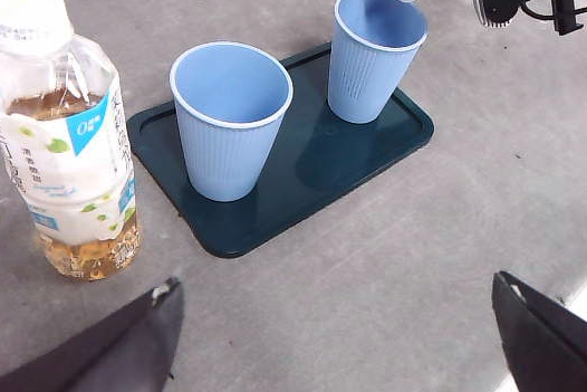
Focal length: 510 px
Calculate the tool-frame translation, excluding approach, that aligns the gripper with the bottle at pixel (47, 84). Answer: left 13.4cm / up 2.6cm
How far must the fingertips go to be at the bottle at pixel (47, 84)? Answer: 18.5cm
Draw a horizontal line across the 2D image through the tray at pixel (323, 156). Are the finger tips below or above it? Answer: below
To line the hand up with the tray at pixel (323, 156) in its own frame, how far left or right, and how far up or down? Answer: left 1.7cm / down 8.4cm
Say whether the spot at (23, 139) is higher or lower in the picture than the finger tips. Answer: higher
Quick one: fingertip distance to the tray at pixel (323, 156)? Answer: 35.0cm
